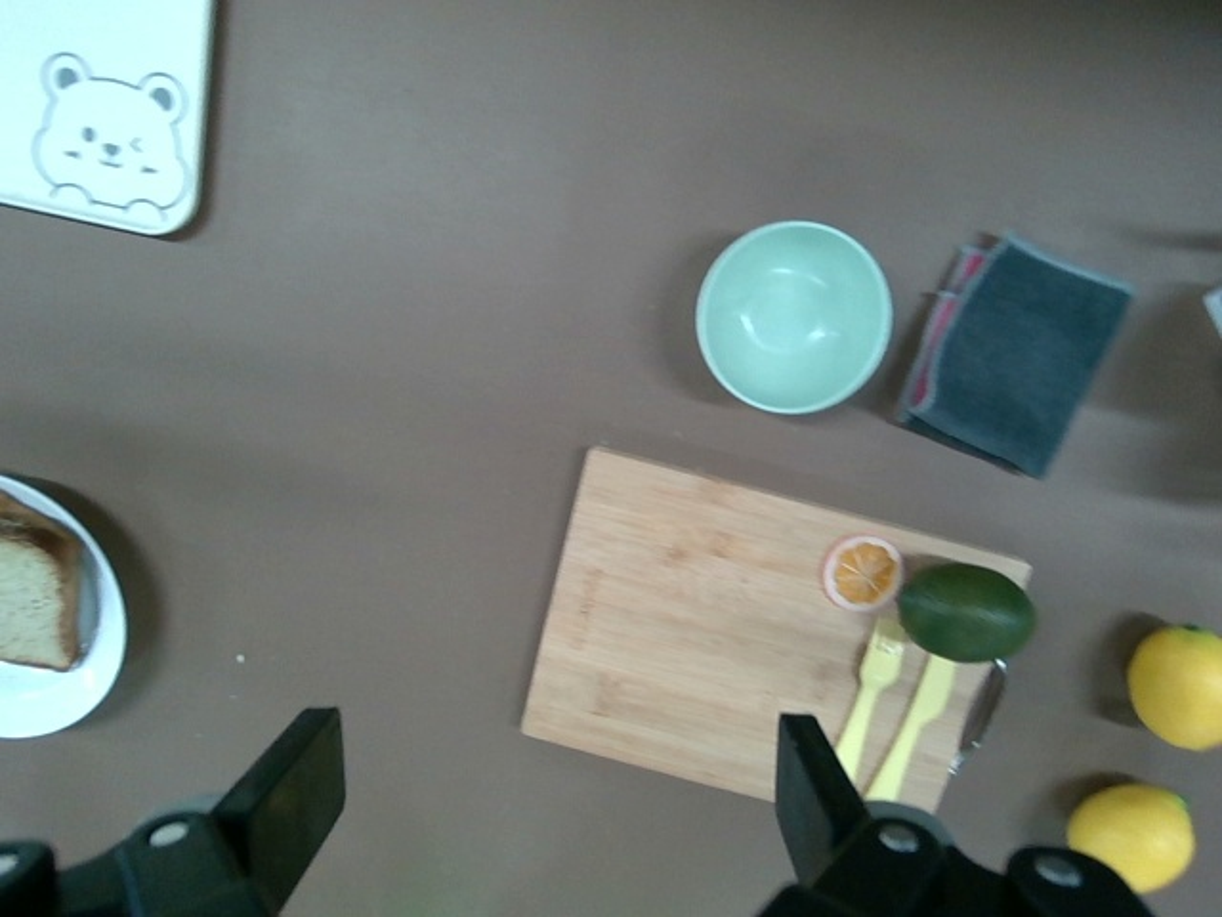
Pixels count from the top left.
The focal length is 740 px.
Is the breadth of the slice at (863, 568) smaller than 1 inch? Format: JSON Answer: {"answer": false}
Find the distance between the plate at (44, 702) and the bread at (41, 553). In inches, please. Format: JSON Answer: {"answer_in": 6.2}
